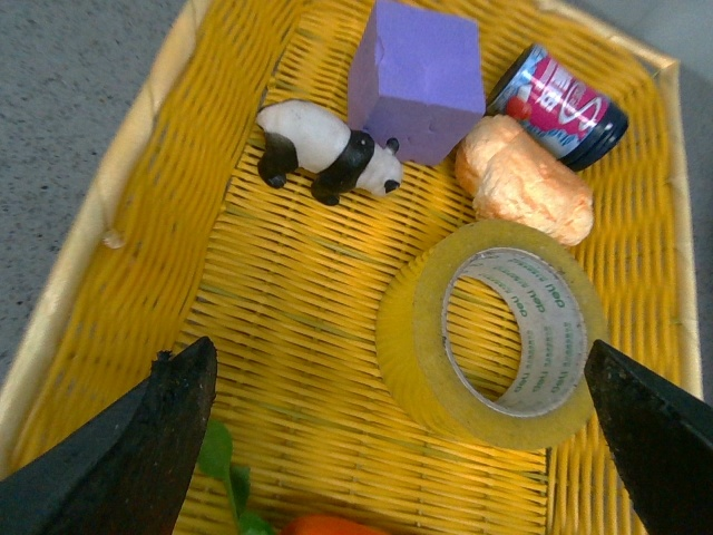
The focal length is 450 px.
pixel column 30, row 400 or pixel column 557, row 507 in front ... Pixel column 30, row 400
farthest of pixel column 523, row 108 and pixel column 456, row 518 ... Pixel column 523, row 108
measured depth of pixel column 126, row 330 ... 0.17m
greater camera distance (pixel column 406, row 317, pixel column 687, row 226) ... Pixel column 687, row 226
